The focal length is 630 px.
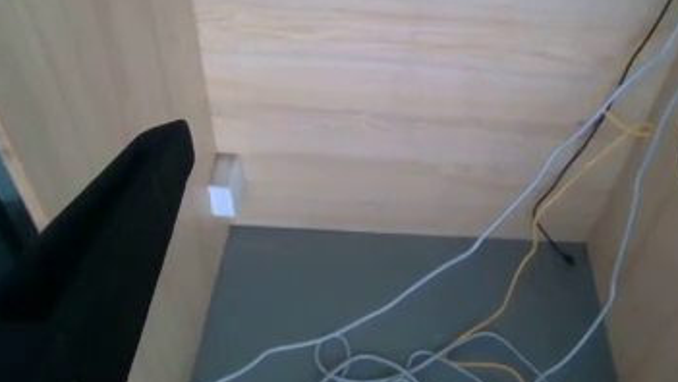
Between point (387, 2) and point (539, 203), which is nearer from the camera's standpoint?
point (387, 2)

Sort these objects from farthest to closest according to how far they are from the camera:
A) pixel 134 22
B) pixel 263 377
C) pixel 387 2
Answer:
pixel 263 377
pixel 387 2
pixel 134 22

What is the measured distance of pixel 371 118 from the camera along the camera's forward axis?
104.5 centimetres

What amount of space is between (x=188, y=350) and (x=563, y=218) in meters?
0.685

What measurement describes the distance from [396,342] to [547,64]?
515 millimetres

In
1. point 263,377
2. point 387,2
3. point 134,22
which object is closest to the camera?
point 134,22

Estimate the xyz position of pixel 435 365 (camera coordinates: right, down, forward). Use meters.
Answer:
(0.160, 0.293, 1.091)

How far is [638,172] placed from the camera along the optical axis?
40.72 inches

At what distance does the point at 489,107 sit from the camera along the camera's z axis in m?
1.016

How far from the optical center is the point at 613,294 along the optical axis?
3.648ft

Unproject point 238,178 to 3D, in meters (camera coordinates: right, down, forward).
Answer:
(-0.166, -0.016, 1.114)

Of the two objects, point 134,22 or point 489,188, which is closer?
point 134,22

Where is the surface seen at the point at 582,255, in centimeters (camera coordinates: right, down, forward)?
(45.7, 12.7, 121.4)

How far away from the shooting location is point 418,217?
3.965 feet

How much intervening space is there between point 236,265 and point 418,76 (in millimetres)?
478

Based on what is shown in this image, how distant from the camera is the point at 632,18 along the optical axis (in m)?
0.884

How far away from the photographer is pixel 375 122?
105.2 centimetres

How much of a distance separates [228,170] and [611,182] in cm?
65.1

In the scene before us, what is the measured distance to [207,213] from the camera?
3.553ft

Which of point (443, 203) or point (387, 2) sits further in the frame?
point (443, 203)

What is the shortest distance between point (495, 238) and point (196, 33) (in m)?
0.656

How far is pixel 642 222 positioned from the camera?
101.4cm

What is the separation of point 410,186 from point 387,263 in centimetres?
15.3
